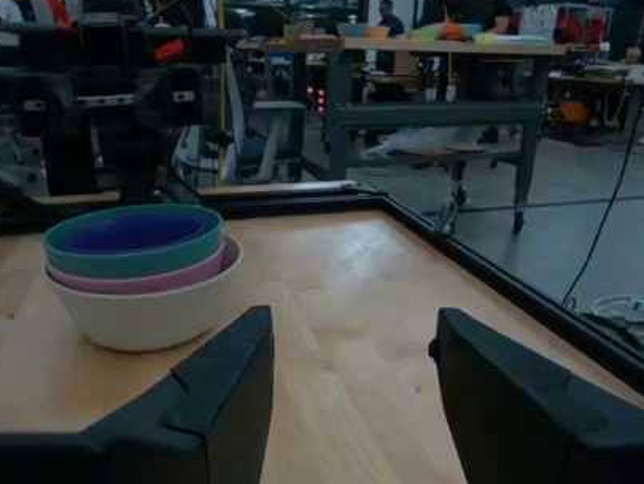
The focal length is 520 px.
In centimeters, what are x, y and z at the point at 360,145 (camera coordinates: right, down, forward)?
(19.0, -49.0, 265.0)

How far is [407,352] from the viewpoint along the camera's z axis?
445 mm

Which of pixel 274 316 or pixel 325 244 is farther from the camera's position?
pixel 325 244

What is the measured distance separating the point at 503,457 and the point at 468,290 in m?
0.507

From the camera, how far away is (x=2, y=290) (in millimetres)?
513

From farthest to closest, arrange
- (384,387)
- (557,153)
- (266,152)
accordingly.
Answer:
(557,153)
(266,152)
(384,387)

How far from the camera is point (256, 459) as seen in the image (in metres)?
0.090

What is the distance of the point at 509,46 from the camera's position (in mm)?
2289

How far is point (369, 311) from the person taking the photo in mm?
513

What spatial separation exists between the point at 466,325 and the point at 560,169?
14.875ft

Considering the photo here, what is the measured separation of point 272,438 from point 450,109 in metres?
2.183

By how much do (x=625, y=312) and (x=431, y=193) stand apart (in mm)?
1364

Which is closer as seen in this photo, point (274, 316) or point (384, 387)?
point (384, 387)

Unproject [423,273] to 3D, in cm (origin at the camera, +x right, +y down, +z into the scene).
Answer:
(11.6, 3.5, 60.2)

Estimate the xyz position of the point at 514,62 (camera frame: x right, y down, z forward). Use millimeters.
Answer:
(908, -848, 2485)

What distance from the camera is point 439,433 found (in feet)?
1.164

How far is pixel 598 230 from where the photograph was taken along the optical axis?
2.932 metres

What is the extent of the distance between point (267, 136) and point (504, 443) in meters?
2.336

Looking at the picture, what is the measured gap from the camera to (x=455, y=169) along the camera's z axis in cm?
304.3

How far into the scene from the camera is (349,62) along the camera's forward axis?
2123mm

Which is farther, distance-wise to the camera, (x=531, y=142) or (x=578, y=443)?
(x=531, y=142)

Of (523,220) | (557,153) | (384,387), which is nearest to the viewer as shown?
(384,387)

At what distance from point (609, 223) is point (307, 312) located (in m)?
3.232
